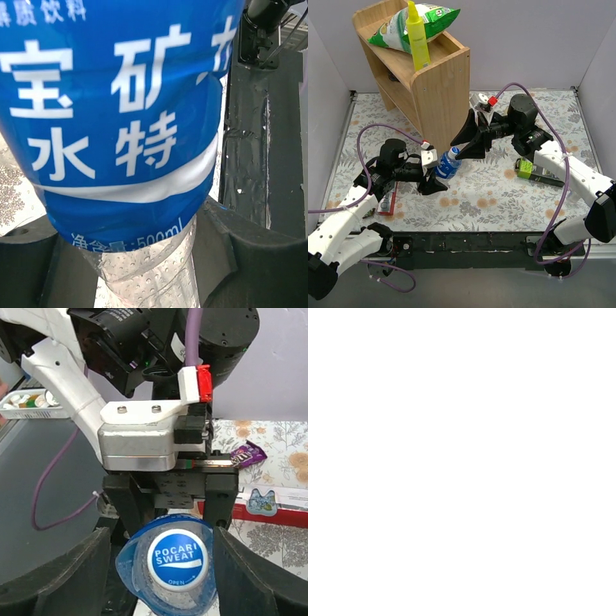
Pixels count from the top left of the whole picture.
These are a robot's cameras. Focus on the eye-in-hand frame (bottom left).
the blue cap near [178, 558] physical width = 0.028m.
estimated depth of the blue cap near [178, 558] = 0.146m.
